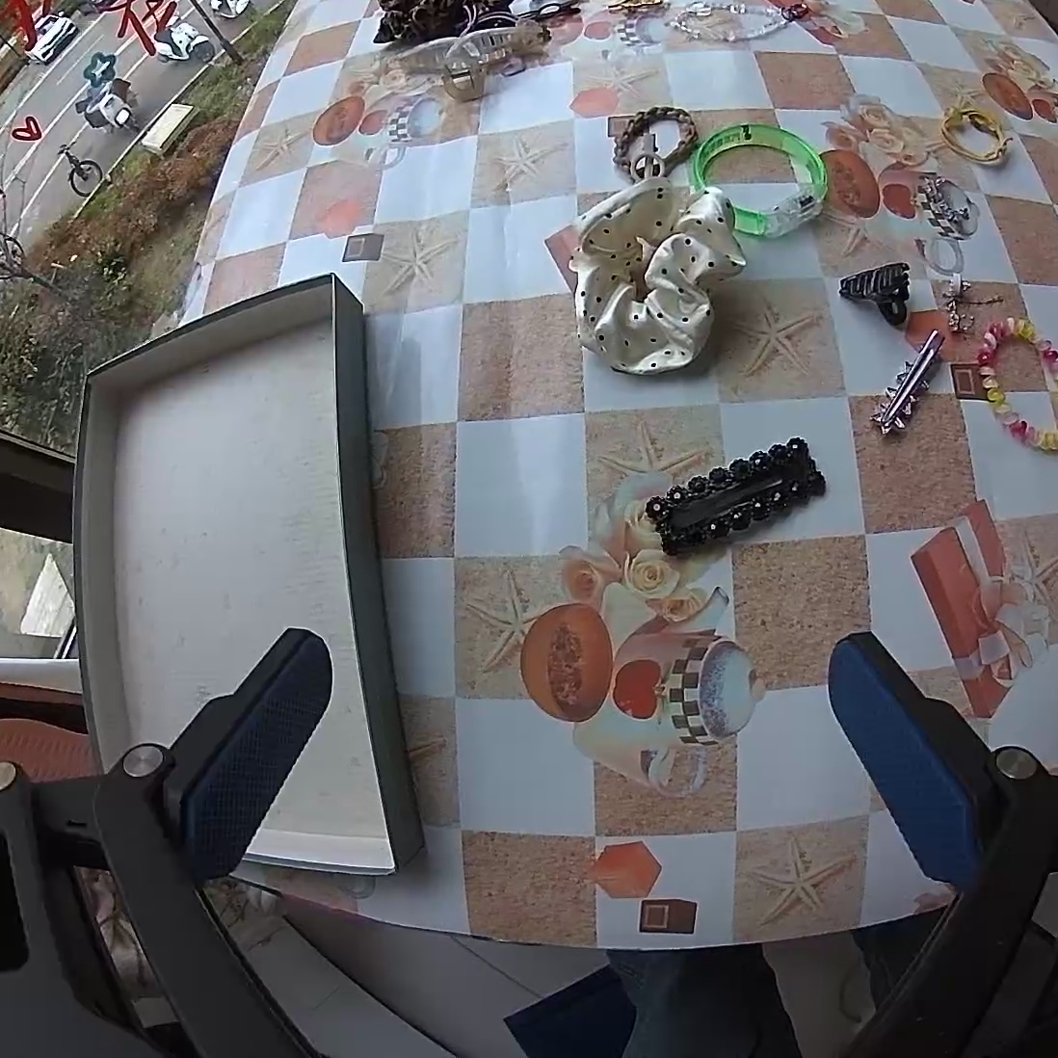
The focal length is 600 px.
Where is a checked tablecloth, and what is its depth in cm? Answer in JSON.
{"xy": [804, 597], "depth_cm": 25.2}
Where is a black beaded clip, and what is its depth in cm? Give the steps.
Location: (734, 495)
Edge pixels: (721, 466), (748, 530)
Span in pixels = sqrt((748 - 721)**2 + (530 - 466)**2) = 69 px
Real span ~ 3.1 cm
Distance = focal length * real span / span in pixels = 600 * 3.1 / 69 = 27.0 cm
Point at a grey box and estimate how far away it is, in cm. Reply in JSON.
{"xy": [223, 566], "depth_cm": 28.9}
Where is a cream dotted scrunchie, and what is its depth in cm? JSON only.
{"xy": [653, 278], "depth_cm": 26.6}
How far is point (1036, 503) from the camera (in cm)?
24.2
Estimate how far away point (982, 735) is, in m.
0.219
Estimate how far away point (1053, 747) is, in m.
0.207
